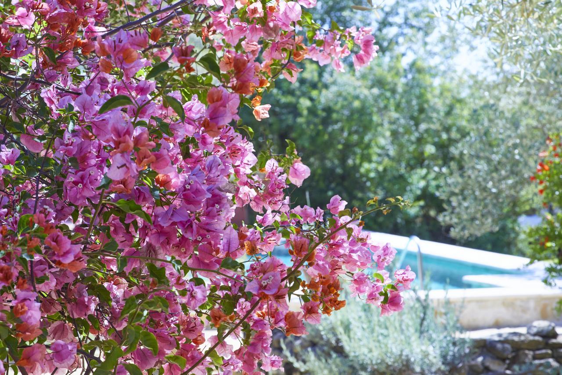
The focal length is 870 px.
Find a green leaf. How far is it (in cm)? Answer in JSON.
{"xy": [132, 209], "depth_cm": 95.9}
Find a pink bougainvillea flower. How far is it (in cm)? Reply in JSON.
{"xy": [265, 284], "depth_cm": 98.9}
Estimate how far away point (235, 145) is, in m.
1.058
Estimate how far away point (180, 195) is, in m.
0.997
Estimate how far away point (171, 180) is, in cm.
99.7
